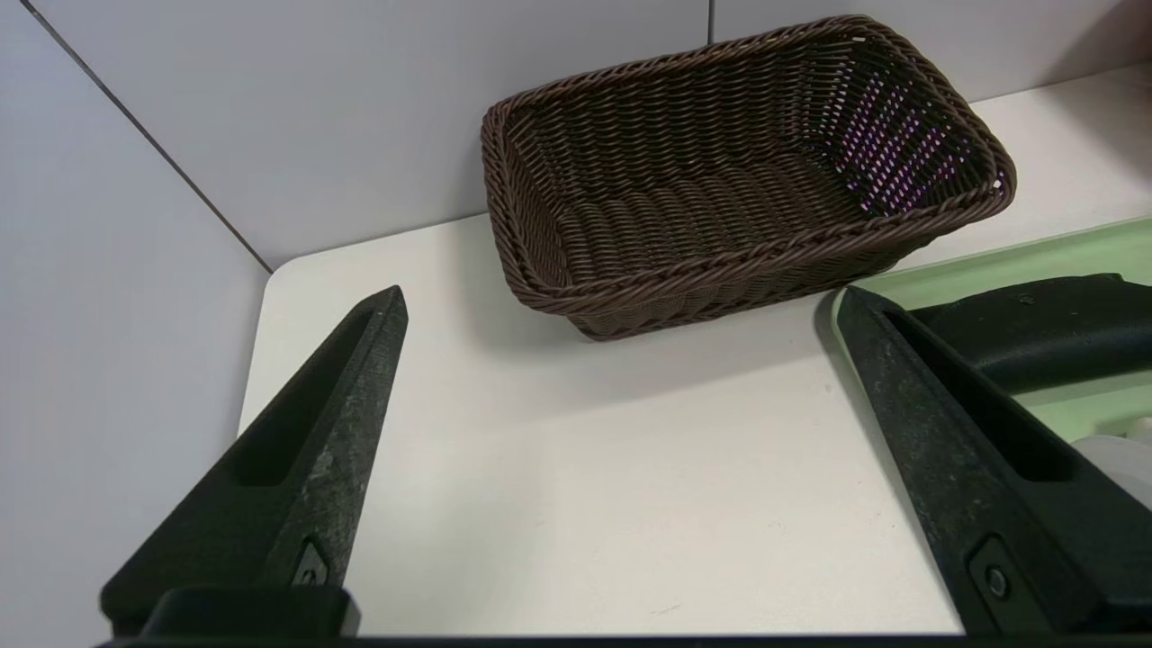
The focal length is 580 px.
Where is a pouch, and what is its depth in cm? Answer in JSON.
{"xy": [1034, 328], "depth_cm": 33.2}
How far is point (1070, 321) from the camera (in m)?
0.33
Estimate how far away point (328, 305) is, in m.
0.48
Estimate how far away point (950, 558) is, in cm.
8.4
